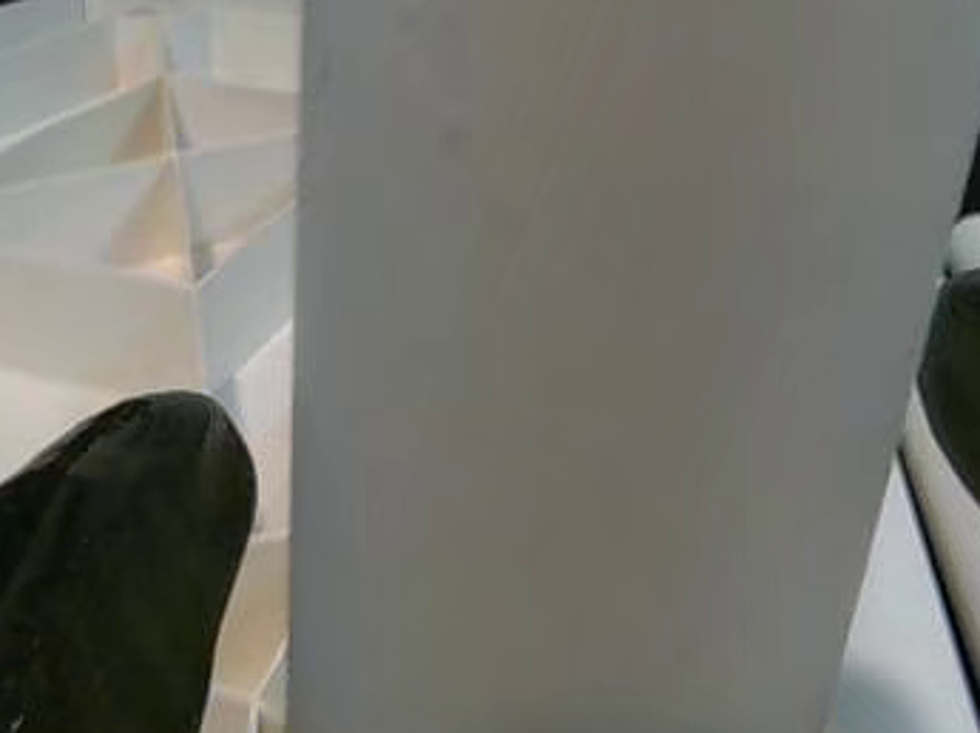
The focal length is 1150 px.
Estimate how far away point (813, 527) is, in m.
0.064
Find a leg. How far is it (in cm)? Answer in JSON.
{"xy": [646, 302], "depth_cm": 5.6}
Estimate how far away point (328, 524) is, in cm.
6.6
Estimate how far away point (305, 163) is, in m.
0.063
